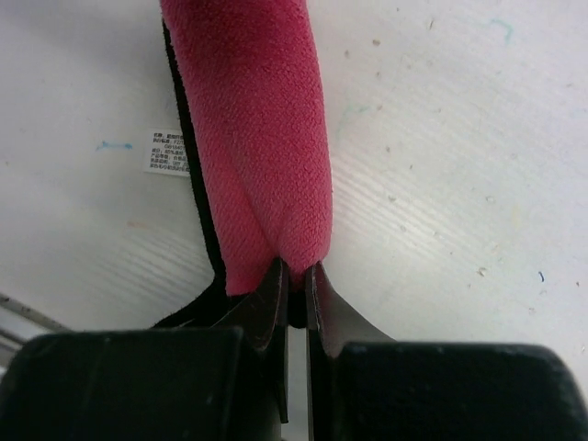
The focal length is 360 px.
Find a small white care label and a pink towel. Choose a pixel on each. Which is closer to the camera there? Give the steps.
Small white care label: pixel (166, 158), depth: about 16.5 cm
Pink towel: pixel (245, 52), depth: about 12.9 cm
Compare the depths: 12.9 < 16.5
Answer: pink towel
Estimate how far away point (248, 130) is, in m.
0.131
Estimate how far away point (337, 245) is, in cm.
17.1
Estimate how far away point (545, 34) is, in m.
0.180
